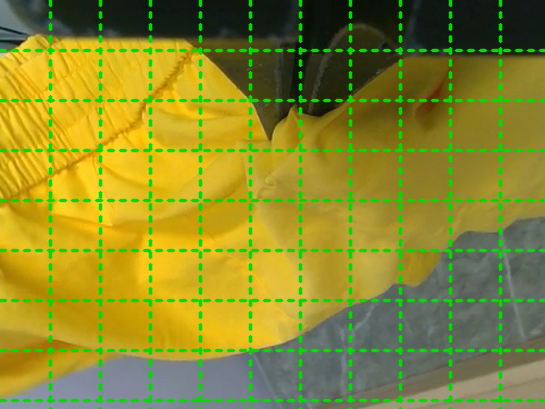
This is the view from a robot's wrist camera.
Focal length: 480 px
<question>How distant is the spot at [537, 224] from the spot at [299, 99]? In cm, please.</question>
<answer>About 40.8 cm.</answer>
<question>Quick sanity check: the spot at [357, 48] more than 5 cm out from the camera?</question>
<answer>yes</answer>
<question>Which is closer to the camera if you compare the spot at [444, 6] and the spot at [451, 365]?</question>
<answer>The spot at [444, 6].</answer>
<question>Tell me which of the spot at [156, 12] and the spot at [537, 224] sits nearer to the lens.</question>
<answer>The spot at [156, 12] is nearer.</answer>
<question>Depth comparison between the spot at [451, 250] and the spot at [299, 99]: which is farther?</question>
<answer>The spot at [451, 250] is the more distant one.</answer>
